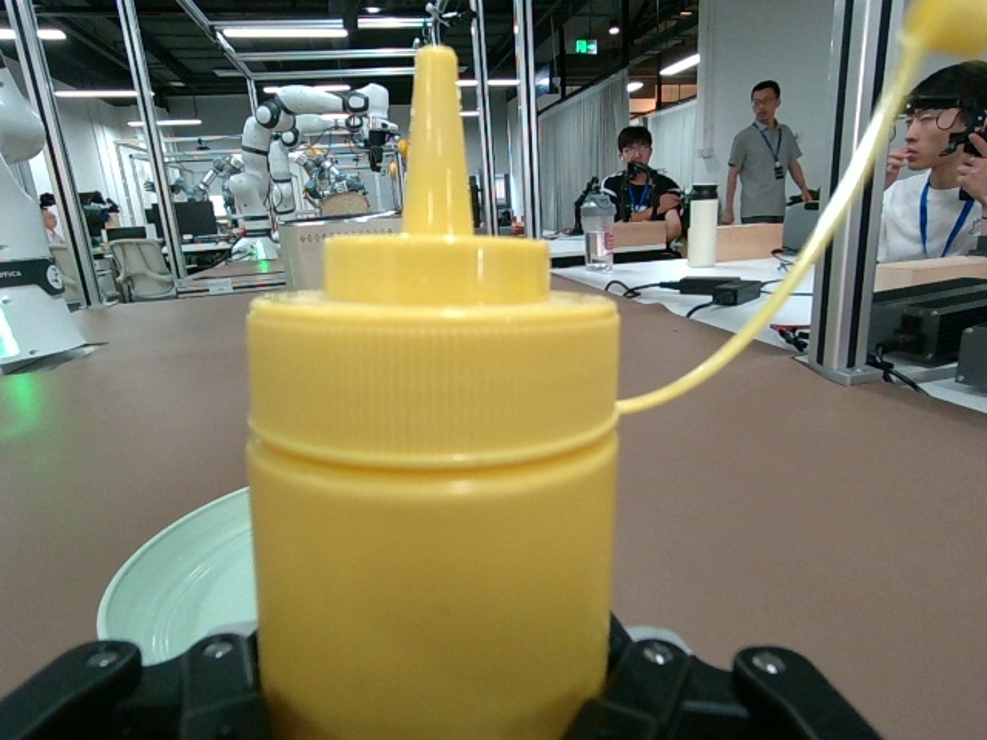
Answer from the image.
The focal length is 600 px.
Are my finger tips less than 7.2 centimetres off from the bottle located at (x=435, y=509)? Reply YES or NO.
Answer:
NO
